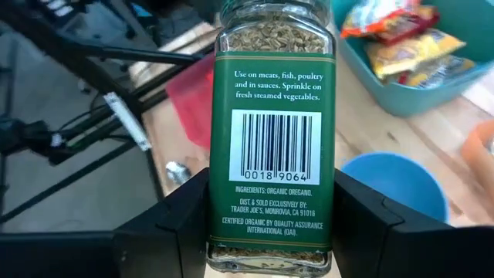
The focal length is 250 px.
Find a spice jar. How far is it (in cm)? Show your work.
Pixel: (272, 166)
Edge pixels: (211, 135), (334, 138)
Span in the image = sqrt((334 - 211)^2 + (138 - 135)^2) = 123 px
Physical span ≈ 3.9 cm
Depth = focal length * physical span / span in the image = 250 * 3.9 / 123 = 7.9 cm
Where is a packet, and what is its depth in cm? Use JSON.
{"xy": [397, 58], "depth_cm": 42.9}
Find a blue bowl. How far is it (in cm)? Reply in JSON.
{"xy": [388, 172], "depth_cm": 39.9}
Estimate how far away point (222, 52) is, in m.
0.08
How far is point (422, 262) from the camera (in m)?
0.05
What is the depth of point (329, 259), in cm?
8.0
